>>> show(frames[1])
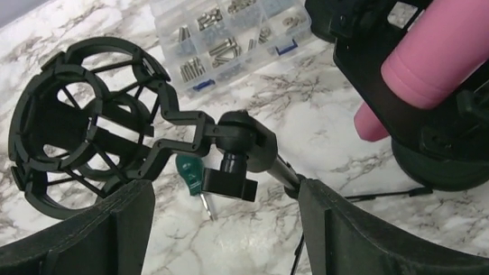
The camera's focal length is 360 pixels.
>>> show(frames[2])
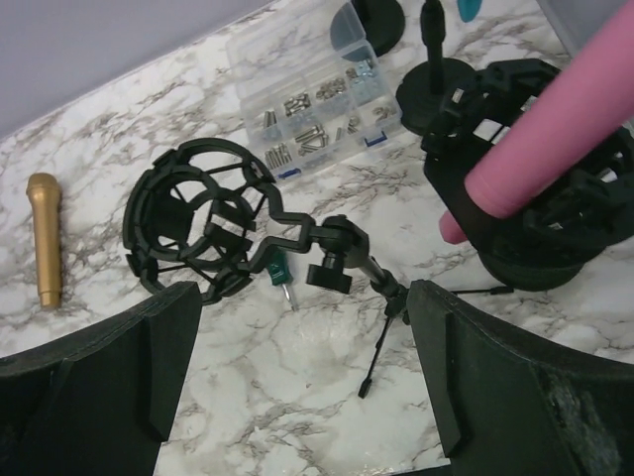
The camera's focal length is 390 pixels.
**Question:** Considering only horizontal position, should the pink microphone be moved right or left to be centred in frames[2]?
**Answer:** left

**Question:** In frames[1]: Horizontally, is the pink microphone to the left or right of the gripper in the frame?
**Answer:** right

